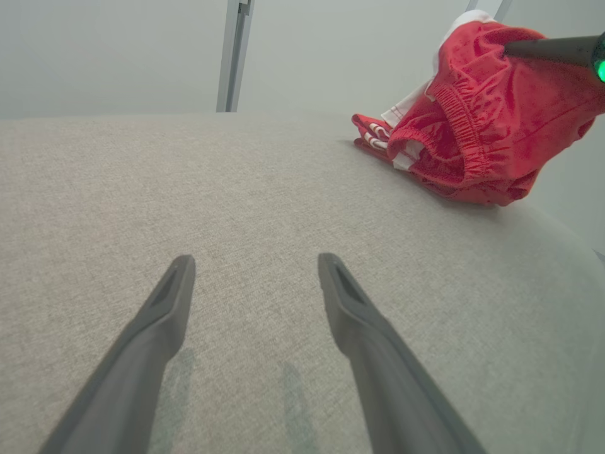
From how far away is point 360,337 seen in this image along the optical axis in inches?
2.97

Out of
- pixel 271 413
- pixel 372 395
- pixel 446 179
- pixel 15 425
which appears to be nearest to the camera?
pixel 372 395

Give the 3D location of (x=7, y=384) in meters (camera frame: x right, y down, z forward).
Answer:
(-0.104, 0.056, 0.096)

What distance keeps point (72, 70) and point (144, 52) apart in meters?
0.133

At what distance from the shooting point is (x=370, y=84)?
43.69 inches

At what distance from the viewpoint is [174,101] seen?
2.125ft

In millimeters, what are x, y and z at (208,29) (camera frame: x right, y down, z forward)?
(-192, -407, 609)

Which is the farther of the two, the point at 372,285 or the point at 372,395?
the point at 372,285

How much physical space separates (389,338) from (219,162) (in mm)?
226

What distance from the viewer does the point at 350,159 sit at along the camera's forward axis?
36.1cm

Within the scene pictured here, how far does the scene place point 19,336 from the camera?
10.8 centimetres

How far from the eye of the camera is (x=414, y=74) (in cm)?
125.4

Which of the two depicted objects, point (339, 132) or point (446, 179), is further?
point (339, 132)

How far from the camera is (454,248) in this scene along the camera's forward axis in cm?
27.6

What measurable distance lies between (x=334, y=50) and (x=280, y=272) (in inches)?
35.19

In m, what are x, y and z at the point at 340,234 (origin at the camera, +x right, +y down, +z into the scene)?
(0.026, 0.006, 0.230)

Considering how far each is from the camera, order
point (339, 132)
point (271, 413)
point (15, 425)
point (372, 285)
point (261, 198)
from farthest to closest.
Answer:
point (339, 132) > point (261, 198) > point (372, 285) > point (271, 413) > point (15, 425)

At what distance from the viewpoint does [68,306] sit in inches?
4.85

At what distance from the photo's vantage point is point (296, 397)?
0.133 metres

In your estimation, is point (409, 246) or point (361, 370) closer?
point (361, 370)

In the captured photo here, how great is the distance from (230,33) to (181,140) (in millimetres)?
502

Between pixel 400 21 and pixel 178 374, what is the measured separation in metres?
1.197

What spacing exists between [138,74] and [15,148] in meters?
0.446
